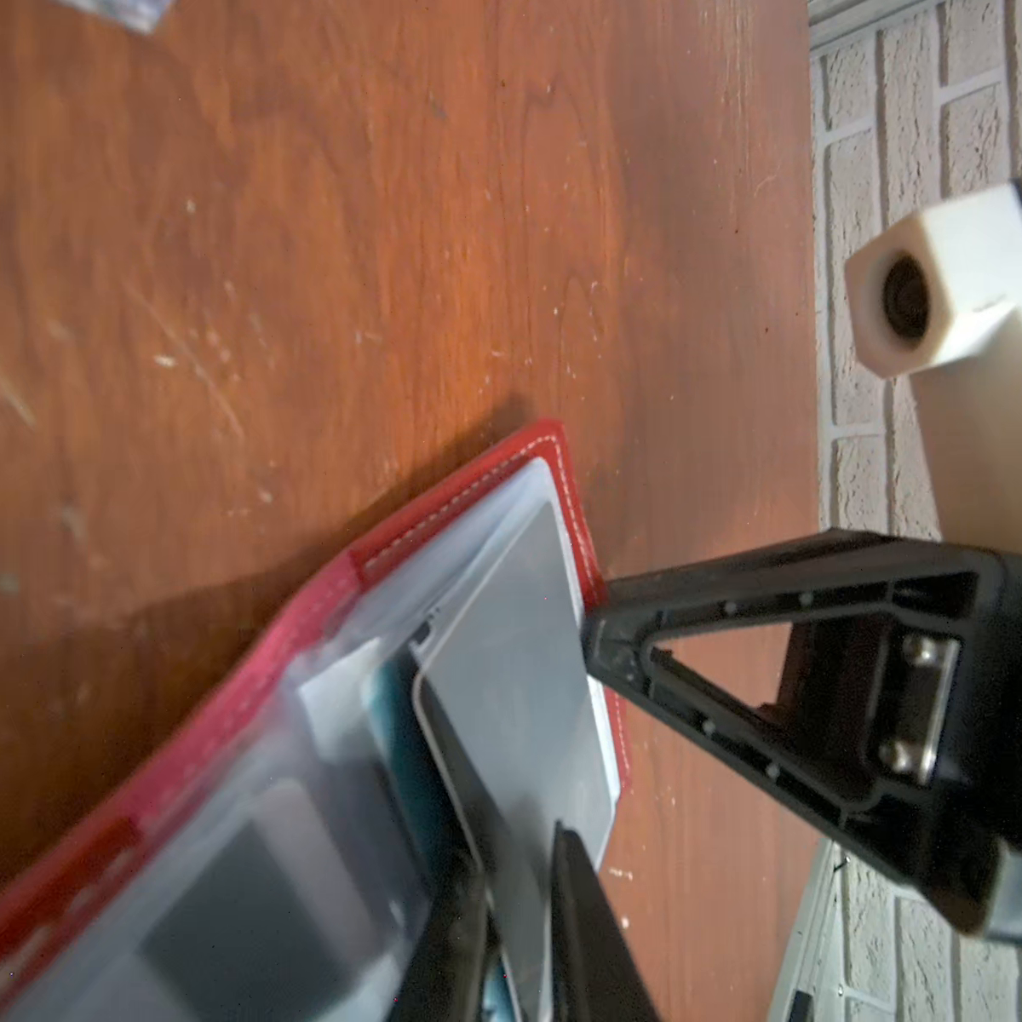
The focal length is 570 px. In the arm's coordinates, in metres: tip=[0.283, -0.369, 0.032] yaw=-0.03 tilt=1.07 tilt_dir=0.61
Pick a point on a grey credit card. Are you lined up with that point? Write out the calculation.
Grey credit card: pixel (508, 699)
Going straight down, the gripper lands at: (517, 863)
Gap right in the picture: about 0.000 m
Gap up in the picture: about 0.025 m
Picture right, in the arm's axes = (cos(yaw), sin(yaw)) = (cos(-0.03), sin(-0.03)) = (1.000, -0.030)
Picture up, in the arm's axes = (-sin(yaw), cos(yaw)) = (0.030, 1.000)
Move = gap right * picture right + gap up * picture up = 0.000 * (1.000, -0.030) + 0.025 * (0.030, 1.000) = (0.001, 0.025) m
Target = tip + move = (0.283, -0.369) + (0.001, 0.025) = (0.284, -0.344) m
Length of the move = sqrt(0.001^2 + 0.025^2) = 0.025 m
Lined up (within 0.02 m)? 0.025 >= 0.02, so no
